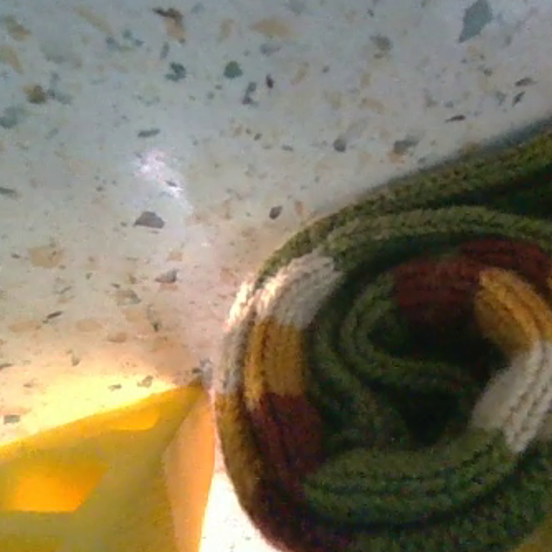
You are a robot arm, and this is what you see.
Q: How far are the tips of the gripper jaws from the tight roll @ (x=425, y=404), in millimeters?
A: Roughly 23 millimeters
